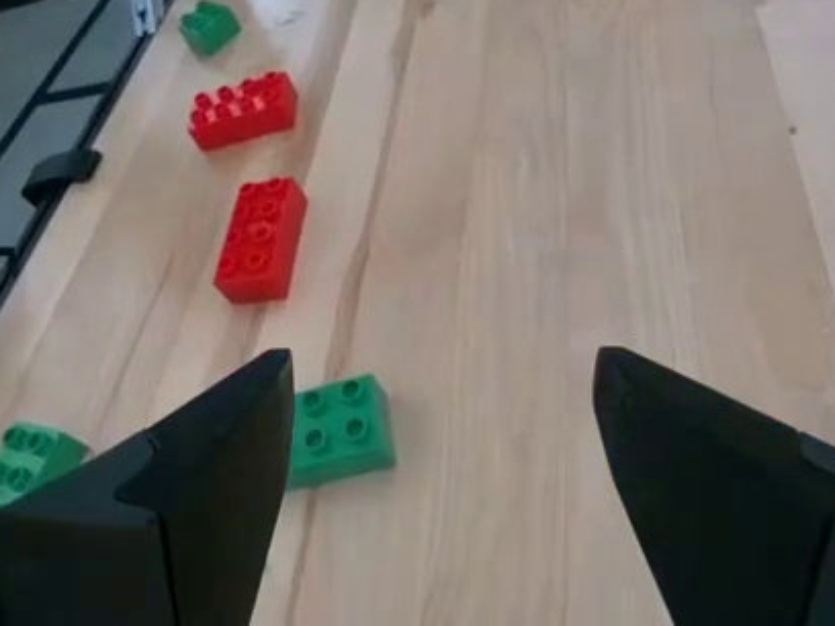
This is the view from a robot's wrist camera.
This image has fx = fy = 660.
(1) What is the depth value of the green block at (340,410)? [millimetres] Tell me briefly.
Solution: Maybe 251 mm.
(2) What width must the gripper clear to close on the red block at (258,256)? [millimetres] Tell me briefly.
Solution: About 34 mm across.
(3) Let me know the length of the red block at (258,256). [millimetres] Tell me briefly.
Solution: Maybe 66 mm.
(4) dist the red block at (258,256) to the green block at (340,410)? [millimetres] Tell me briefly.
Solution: Straight line: 95 mm.
